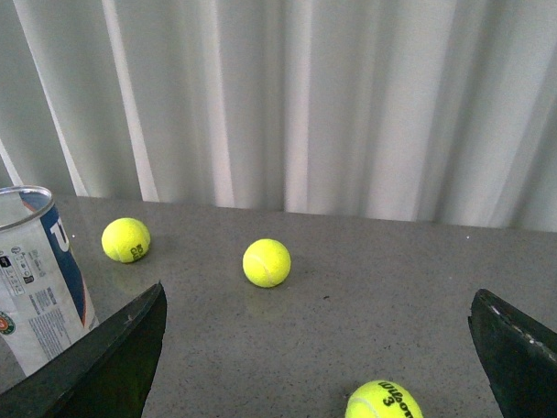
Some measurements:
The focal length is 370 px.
depth to point (70,5): 23.3 in.
point (333,267) camera range: 22.5 in.
the can camera distance: 11.7 in.
